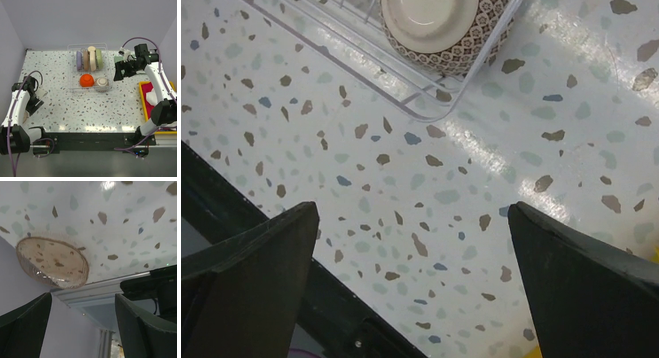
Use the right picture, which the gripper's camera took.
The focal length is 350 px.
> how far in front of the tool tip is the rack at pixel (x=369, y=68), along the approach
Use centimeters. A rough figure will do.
23 centimeters.
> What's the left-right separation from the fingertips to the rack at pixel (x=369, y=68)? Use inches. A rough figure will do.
Left 2 inches.
